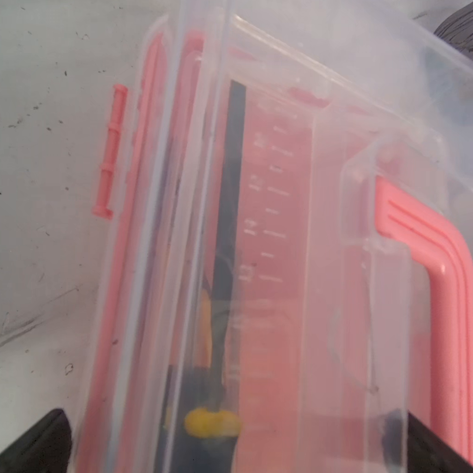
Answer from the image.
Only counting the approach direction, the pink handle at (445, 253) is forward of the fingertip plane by 30 millimeters.
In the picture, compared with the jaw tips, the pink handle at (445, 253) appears higher.
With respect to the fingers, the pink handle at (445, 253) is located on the right.
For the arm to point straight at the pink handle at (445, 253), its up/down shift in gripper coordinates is 41 millimeters up.
